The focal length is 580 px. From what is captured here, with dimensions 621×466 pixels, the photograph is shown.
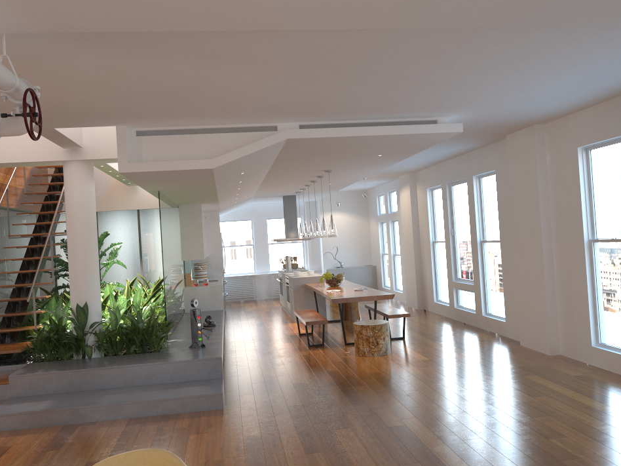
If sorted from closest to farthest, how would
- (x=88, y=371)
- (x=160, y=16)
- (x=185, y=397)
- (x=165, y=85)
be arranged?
(x=160, y=16) → (x=165, y=85) → (x=185, y=397) → (x=88, y=371)

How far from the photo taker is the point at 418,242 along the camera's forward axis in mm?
11520

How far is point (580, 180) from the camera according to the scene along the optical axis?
6245 millimetres

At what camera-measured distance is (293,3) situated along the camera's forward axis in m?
2.67

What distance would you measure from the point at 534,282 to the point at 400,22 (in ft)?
16.2

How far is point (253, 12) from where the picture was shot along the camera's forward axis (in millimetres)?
2736

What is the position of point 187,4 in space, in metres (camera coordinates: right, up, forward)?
(-0.55, 1.03, 2.60)

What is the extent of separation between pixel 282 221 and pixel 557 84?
1125cm

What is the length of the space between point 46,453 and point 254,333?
5.43 metres

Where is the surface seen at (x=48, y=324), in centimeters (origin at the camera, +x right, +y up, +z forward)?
(-293, -102, 647)

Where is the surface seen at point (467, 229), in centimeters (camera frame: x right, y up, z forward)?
(253, 6, 940)

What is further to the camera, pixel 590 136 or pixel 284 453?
pixel 590 136

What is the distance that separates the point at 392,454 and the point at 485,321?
513cm

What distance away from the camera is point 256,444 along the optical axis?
445 cm

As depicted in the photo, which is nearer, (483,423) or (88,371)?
(483,423)

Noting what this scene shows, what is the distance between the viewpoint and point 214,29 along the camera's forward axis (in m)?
2.92

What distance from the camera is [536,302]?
23.1 ft

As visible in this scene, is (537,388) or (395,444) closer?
(395,444)

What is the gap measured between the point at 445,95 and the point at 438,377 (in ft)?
9.60

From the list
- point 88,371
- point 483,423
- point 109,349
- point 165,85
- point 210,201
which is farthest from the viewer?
point 210,201

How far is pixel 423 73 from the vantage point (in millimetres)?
4286

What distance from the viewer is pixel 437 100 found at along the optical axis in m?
5.23

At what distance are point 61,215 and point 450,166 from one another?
6.99 metres
